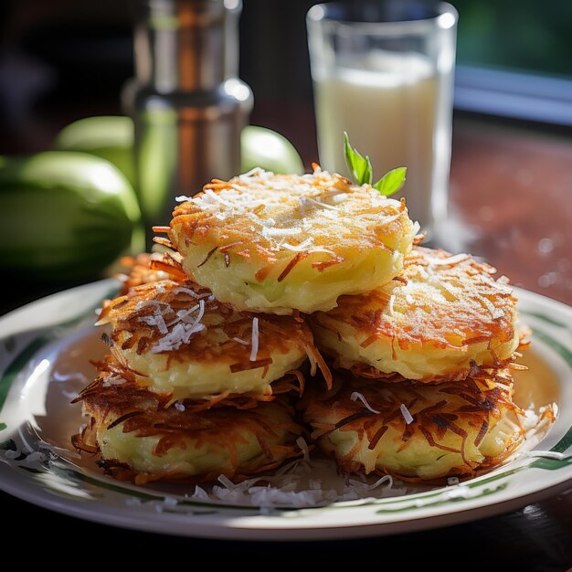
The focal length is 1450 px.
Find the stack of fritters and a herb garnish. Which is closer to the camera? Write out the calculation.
Stack of fritters: at (264, 347), depth ~ 45.0 cm
Herb garnish: at (367, 171), depth ~ 52.9 cm
Comparison: 45.0 < 52.9
Closer to the camera: stack of fritters
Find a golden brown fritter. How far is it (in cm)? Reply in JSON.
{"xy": [291, 240], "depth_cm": 45.8}
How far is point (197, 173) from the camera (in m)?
0.74
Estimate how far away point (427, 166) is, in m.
0.76
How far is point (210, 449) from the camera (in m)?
0.46
